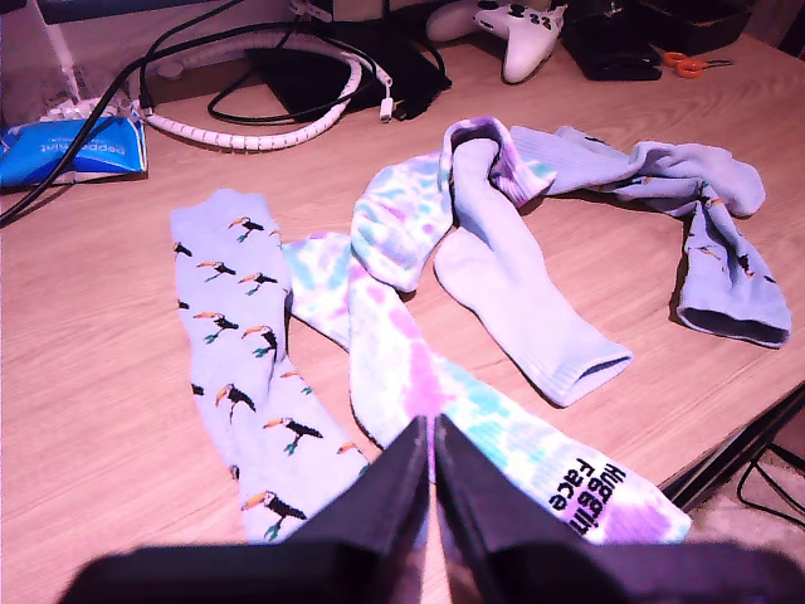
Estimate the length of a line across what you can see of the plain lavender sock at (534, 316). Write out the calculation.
Real size ≈ 18.1 cm
Endpoints: (454, 193), (586, 395)
Apparent size = √((586 - 454)² + (395 - 193)²) = 241 px
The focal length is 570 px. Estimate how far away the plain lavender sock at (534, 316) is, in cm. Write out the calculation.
Depth = focal length · real size / apparent size = 570 · 18.1 / 241 = 42.8 cm
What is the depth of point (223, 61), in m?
0.625
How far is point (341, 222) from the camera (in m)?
0.462
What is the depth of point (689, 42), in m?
0.686
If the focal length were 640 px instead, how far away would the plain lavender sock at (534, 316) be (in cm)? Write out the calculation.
Depth = focal length · real size / apparent size = 640 · 18.1 / 241 = 48.1 cm
